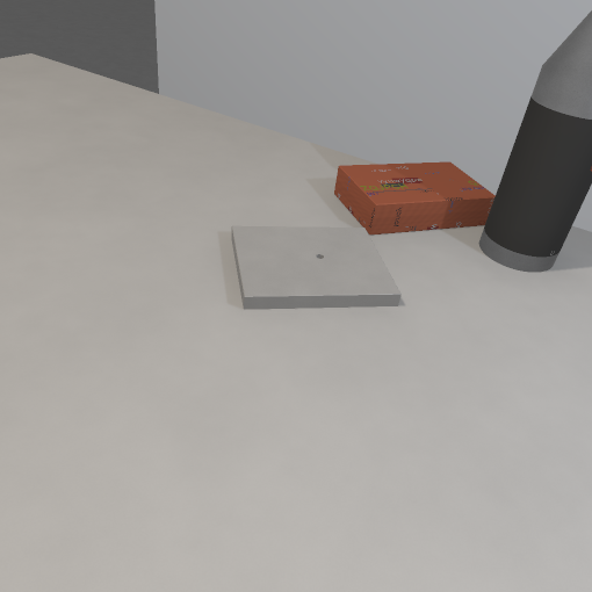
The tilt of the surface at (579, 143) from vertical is 0°.
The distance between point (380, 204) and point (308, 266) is 9.9 cm.
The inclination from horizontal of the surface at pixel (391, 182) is 0°.
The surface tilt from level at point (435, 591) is 0°.
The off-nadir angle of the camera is 55°.
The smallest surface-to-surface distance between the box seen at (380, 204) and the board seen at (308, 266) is 1.0 cm.
